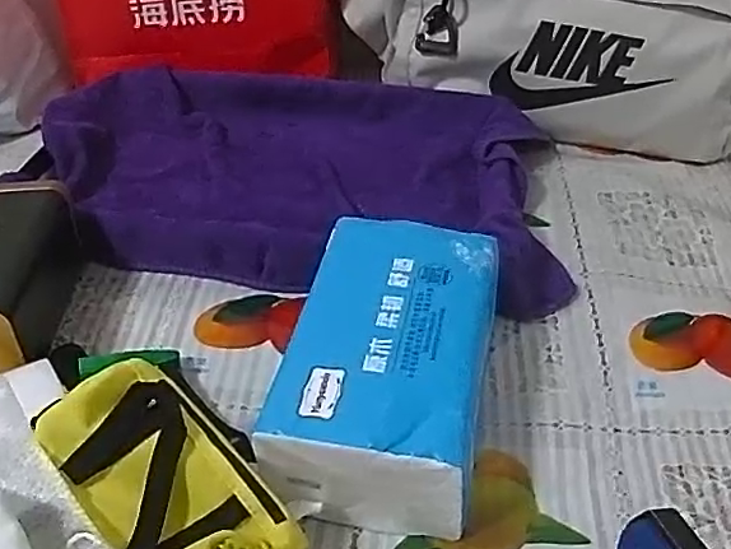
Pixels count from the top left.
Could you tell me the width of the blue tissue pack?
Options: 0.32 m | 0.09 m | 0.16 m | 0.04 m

0.09 m

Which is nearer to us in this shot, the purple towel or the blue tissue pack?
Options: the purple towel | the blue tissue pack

the blue tissue pack

